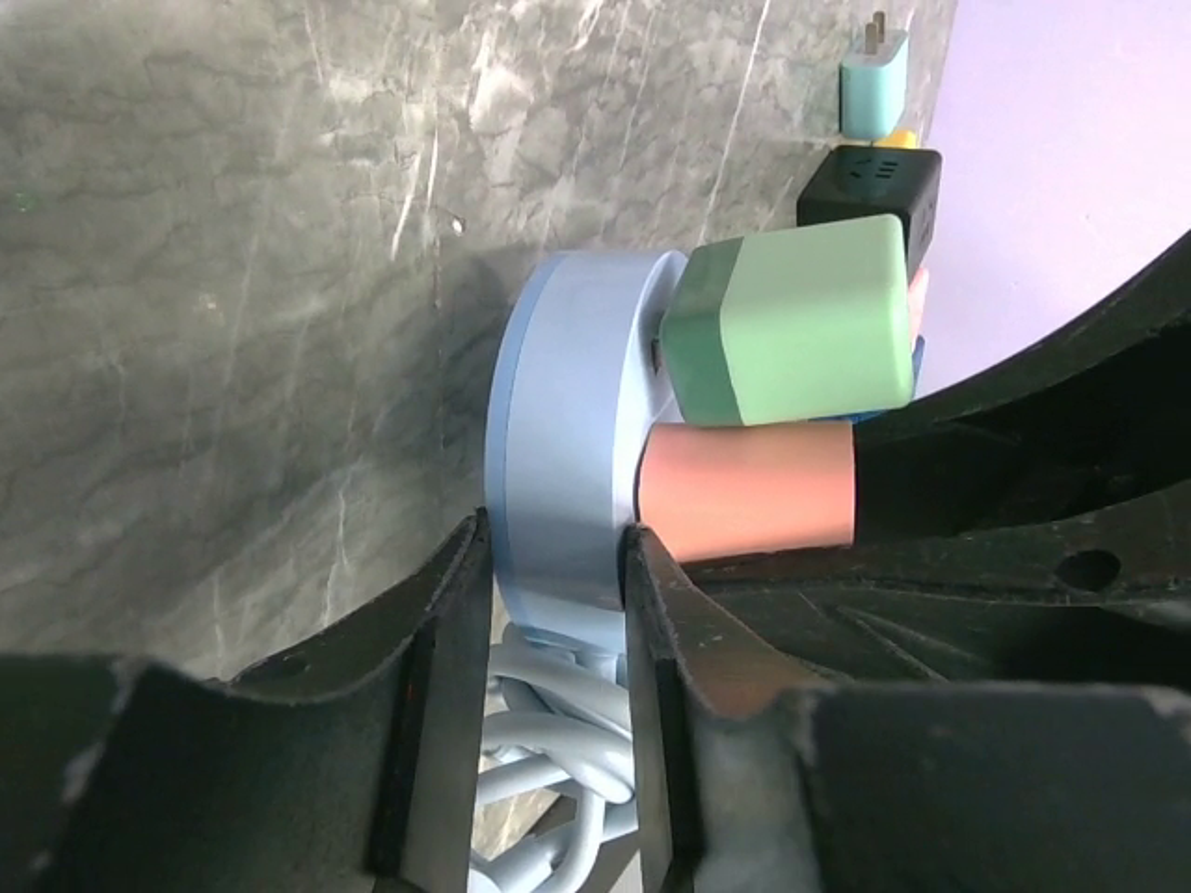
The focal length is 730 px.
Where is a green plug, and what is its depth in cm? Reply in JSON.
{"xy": [791, 320], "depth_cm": 13.3}
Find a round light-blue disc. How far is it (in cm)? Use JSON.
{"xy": [559, 438], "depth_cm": 14.2}
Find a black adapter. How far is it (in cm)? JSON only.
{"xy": [875, 196], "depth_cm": 37.1}
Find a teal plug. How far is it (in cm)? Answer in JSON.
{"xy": [871, 79], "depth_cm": 38.3}
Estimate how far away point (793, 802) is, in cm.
3.8
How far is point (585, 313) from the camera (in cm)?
14.7
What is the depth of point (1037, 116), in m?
0.60
